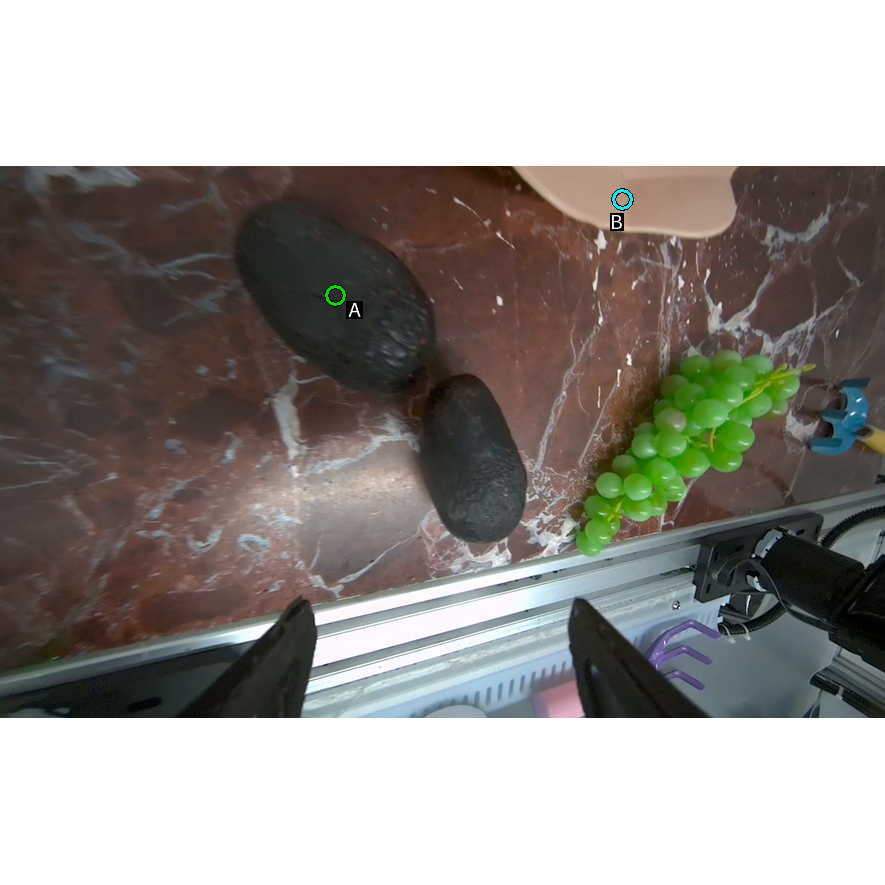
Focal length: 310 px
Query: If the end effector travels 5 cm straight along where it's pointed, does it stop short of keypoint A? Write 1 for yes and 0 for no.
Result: 1
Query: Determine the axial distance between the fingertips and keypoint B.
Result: 13.3 cm
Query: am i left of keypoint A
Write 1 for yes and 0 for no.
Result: 0
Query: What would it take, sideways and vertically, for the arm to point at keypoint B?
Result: 9.6 cm to the right; 12.0 cm up
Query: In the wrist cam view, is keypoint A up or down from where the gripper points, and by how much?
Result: 8.1 cm up
